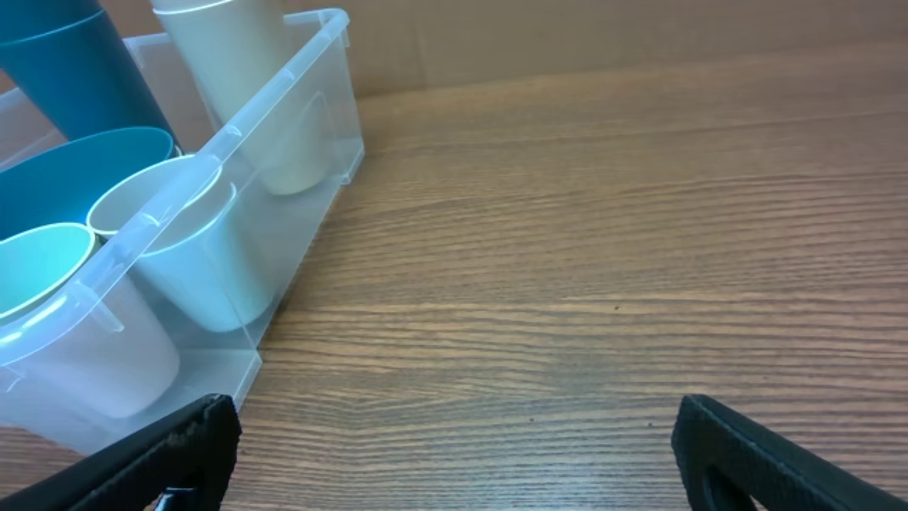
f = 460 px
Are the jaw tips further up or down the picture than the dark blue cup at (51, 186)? down
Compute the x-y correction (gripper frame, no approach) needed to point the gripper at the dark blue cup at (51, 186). 33.2 cm left, 3.5 cm down
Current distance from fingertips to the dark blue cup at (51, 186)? 44.4 cm
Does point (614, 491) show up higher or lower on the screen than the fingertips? lower
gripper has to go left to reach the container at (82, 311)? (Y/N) Y
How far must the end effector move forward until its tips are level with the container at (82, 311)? 7.1 cm
